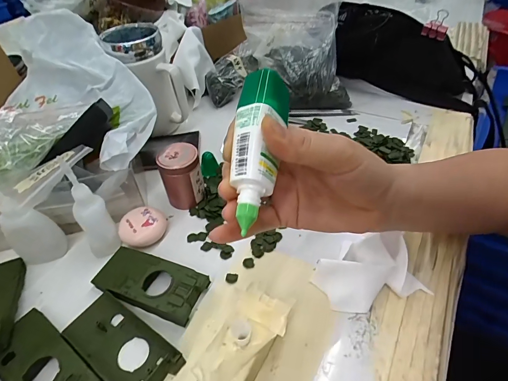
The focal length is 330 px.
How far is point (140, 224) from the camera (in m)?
0.346
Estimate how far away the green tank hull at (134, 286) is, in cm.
31.0
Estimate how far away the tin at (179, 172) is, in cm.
38.0
